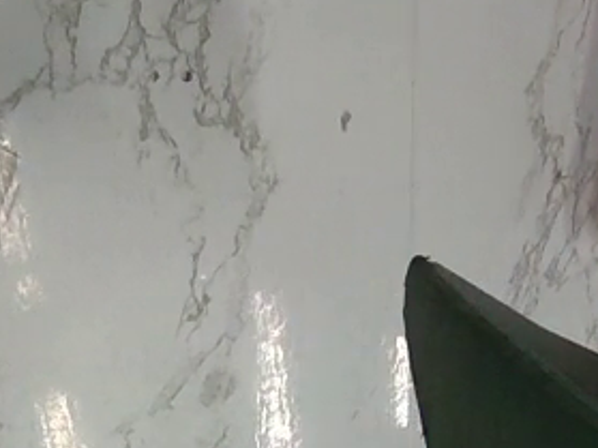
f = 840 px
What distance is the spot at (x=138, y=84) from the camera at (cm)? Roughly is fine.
19

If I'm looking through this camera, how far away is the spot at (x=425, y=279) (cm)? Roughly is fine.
14

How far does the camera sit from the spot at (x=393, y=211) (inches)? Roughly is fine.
11

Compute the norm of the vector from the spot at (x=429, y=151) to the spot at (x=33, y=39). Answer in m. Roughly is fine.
0.14

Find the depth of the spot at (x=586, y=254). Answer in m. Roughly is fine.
0.36

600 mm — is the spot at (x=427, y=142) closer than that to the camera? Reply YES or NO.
YES.

